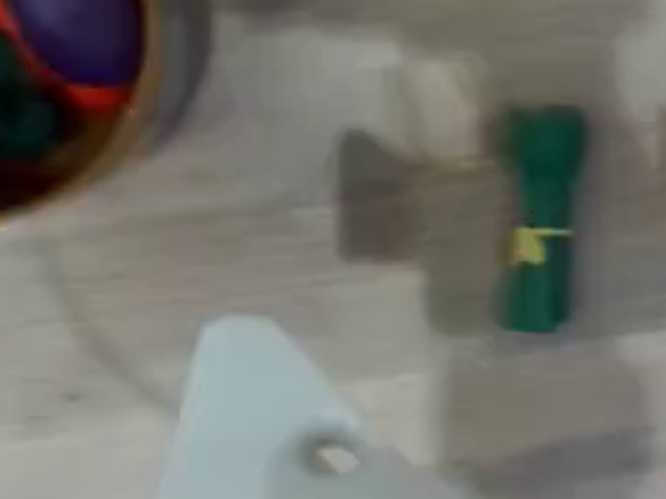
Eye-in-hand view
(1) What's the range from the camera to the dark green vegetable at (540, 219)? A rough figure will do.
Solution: 16 inches
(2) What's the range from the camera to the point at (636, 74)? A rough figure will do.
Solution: 16 inches
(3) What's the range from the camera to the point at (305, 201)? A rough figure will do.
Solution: 17 inches
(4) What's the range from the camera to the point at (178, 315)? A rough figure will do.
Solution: 17 inches
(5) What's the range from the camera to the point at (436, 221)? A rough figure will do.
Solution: 17 inches
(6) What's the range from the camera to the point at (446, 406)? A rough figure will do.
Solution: 17 inches
